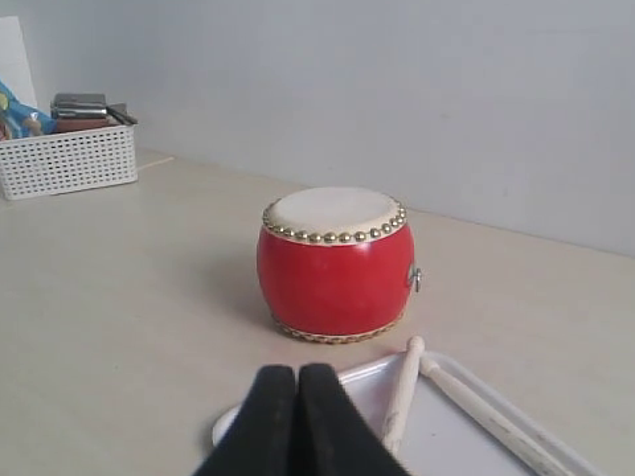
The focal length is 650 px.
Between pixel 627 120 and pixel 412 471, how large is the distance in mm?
419

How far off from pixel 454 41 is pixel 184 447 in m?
0.518

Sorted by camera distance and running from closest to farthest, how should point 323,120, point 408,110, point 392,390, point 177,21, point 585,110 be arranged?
point 392,390 < point 585,110 < point 408,110 < point 323,120 < point 177,21

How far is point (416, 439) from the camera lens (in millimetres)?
438

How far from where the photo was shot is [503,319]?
585 mm

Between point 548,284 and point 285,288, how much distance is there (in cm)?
26.6

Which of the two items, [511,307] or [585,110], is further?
[585,110]

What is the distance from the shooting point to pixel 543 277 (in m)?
0.657

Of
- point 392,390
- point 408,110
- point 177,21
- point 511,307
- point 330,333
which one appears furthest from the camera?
point 177,21

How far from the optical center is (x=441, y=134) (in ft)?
2.560

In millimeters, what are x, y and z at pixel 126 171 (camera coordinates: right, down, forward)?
(-305, -107, 1029)

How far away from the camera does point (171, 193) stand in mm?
965

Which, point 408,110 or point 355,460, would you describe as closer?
point 355,460

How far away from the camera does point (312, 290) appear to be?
52.8cm

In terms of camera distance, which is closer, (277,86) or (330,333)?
(330,333)

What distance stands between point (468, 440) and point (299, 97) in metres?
0.590

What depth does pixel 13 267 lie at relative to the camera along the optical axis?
74.1 cm

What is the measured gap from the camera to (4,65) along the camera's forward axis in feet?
4.480

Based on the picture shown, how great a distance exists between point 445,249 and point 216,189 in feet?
1.281

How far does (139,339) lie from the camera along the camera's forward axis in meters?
0.580

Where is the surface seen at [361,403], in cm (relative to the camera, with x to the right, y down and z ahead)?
(3.2, 12.0, 47.4)

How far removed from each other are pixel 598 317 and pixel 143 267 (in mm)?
462

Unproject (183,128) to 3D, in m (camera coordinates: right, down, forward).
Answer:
(-0.232, -0.189, 1.117)
